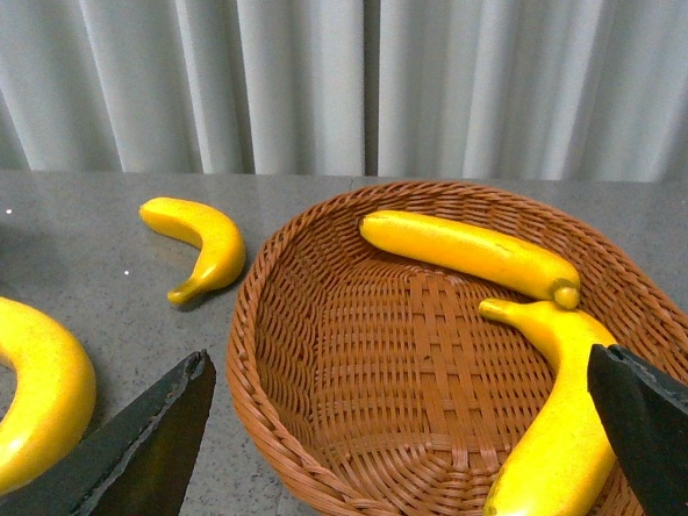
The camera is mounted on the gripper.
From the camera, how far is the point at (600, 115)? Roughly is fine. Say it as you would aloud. six hundred one millimetres
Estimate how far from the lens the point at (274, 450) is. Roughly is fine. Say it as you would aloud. one hundred eighty-six millimetres
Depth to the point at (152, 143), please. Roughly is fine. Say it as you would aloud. six hundred fifty-five millimetres
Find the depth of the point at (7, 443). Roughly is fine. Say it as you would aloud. two hundred twenty-seven millimetres
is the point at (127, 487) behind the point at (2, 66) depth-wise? no
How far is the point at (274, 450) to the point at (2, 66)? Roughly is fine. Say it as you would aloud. six hundred seventy-two millimetres
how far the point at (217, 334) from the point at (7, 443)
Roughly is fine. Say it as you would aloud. one hundred forty-five millimetres
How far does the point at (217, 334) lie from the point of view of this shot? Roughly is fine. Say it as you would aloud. three hundred fifty millimetres
